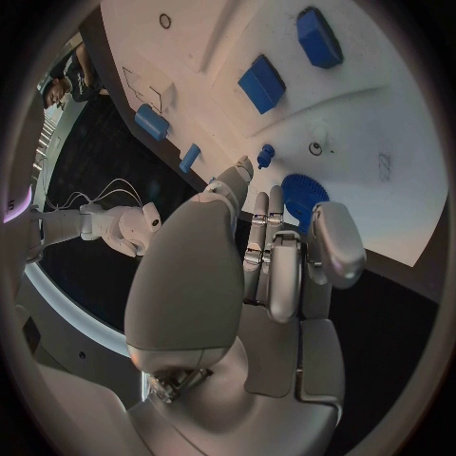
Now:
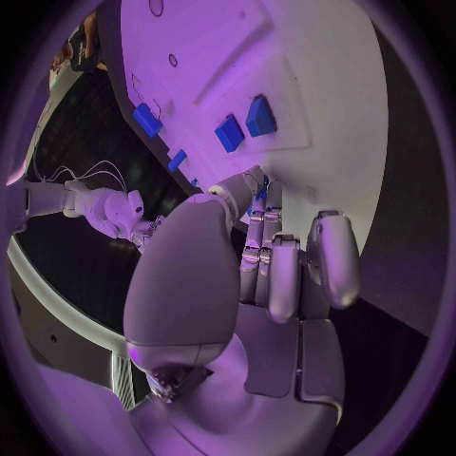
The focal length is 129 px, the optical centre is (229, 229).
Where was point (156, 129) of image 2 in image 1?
[162, 130]
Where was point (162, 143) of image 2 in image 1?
[173, 147]
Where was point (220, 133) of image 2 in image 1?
[250, 80]
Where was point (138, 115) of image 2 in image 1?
[139, 118]
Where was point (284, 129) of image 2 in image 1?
[354, 59]
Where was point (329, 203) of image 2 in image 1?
[405, 176]
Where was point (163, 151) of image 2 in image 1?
[175, 156]
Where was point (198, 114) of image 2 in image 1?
[208, 85]
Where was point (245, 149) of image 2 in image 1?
[286, 109]
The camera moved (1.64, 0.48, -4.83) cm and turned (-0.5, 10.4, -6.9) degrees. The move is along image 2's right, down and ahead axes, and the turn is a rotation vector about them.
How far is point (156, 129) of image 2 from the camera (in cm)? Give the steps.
In image 1: (162, 130)
Lens distortion: too large to triangulate
Estimated depth ≈ 20.6 cm
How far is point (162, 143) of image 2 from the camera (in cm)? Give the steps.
In image 1: (173, 147)
Lens distortion: too large to triangulate
Estimated depth ≈ 33.2 cm
